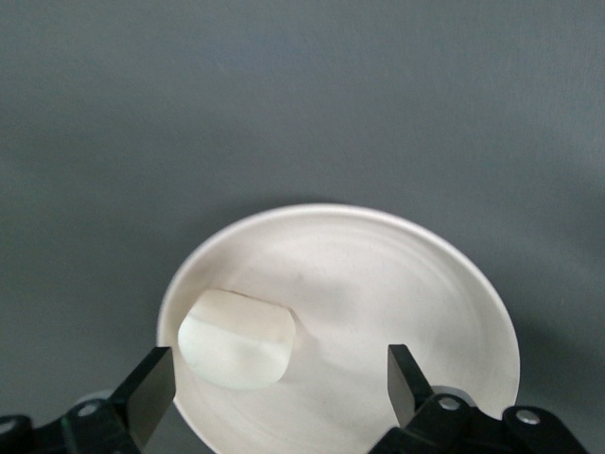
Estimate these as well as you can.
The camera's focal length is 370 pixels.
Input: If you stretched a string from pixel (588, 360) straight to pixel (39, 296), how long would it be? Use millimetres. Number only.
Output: 355
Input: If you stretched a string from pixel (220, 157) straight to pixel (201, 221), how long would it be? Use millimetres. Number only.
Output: 41
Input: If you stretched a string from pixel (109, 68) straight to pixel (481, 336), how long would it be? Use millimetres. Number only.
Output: 245
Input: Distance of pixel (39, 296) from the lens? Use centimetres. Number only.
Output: 25.6
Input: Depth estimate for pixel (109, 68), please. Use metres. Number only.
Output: 0.195
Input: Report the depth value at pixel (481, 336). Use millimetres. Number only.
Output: 192
